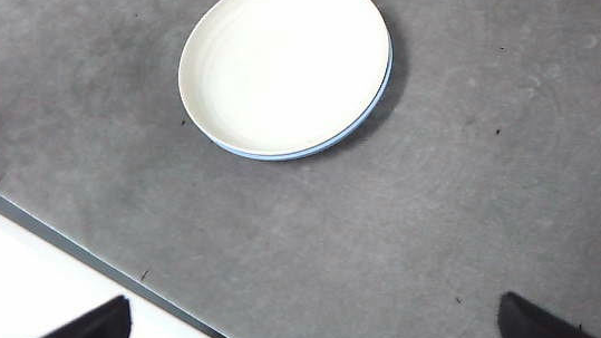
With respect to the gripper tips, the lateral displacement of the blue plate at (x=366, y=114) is 4.5 cm right.
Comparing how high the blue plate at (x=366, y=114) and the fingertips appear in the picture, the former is higher.
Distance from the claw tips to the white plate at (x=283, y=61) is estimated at 41.0 cm.
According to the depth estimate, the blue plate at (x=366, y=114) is 44.3 cm from the camera.
